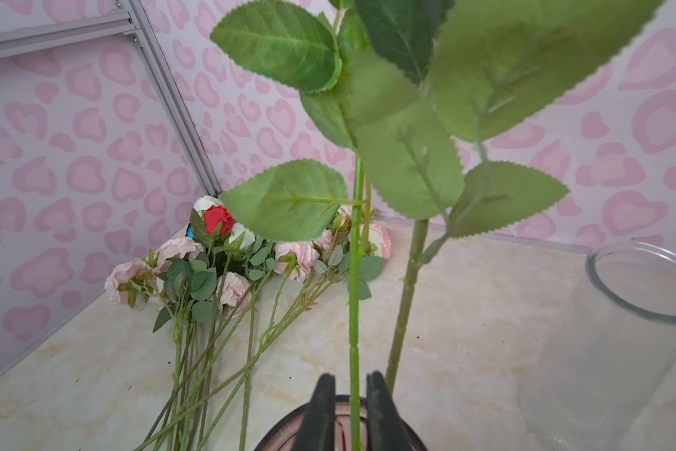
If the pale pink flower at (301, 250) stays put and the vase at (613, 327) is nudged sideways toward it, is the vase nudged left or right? left
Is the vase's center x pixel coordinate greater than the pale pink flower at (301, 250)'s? yes
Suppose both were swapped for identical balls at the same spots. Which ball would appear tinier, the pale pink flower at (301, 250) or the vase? the pale pink flower
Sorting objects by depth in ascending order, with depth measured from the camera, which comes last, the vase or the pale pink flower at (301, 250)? the pale pink flower
